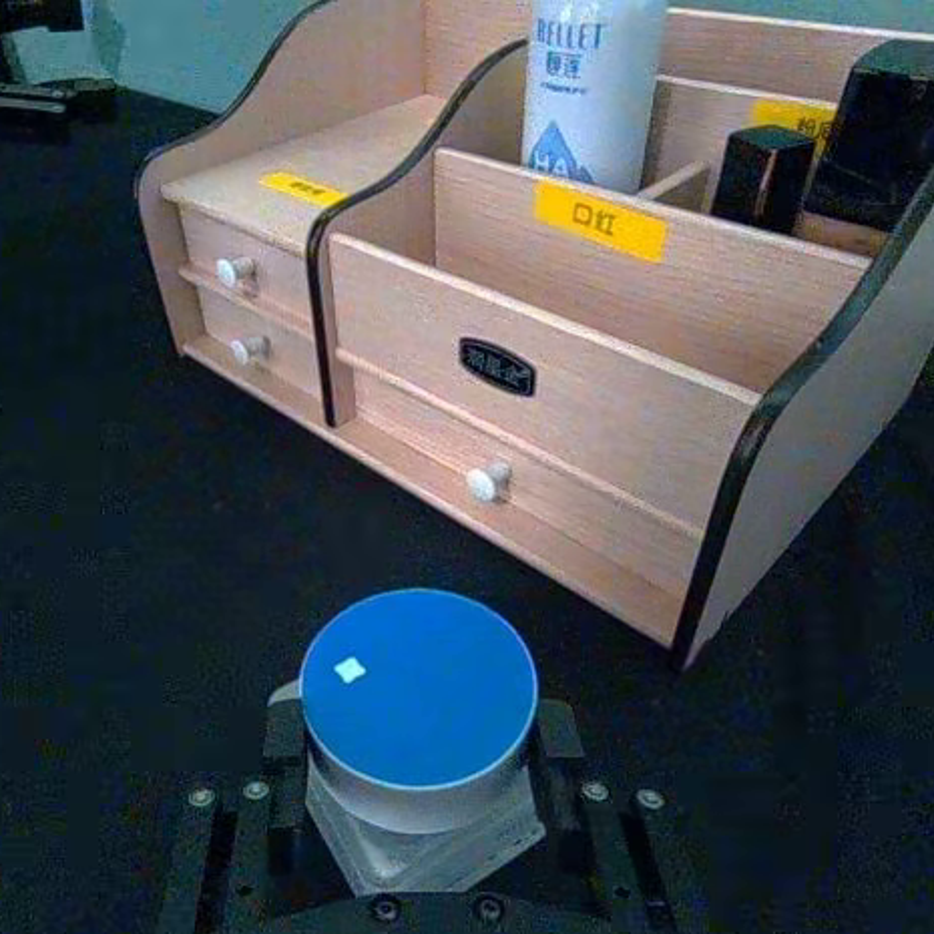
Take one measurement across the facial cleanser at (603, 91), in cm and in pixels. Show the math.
Physical size ≈ 4.2 cm
Edges: (528, 83), (651, 97)
Size in pixels = √((651 − 528)² + (97 − 83)²) = 124 px
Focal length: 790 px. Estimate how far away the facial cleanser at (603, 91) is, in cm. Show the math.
Distance = focal length × physical size ÷ size in pixels = 790 × 4.2 ÷ 124 = 26.8 cm
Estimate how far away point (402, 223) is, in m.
0.303
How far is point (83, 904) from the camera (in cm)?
19.8
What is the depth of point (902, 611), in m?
0.249
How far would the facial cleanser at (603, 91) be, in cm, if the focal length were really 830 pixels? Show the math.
Distance = focal length × physical size ÷ size in pixels = 830 × 4.2 ÷ 124 = 28.1 cm
